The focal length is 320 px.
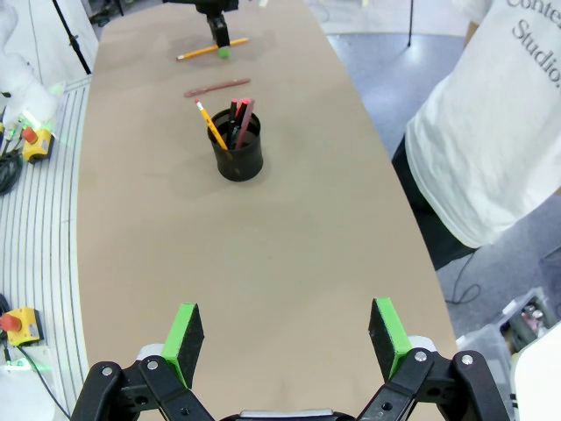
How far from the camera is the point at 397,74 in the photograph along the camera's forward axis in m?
1.952

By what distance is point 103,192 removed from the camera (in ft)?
1.764

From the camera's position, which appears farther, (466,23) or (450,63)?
(466,23)

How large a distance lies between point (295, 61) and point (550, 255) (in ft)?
6.327

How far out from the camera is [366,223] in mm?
522

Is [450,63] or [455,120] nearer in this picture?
[455,120]

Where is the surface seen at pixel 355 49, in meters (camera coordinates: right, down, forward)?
(0.536, -1.207, 2.034)

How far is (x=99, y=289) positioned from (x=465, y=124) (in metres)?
0.705

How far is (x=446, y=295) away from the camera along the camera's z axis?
1.389 m

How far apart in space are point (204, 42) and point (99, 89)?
28.3 centimetres

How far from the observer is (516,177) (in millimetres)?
437

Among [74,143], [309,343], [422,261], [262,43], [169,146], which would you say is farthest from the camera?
[74,143]

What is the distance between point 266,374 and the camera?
432 millimetres

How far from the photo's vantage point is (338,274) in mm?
490

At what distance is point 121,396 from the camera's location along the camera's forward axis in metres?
0.082

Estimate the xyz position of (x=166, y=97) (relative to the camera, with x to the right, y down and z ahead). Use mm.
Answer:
(-246, -257, 622)

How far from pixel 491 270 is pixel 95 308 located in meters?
1.748

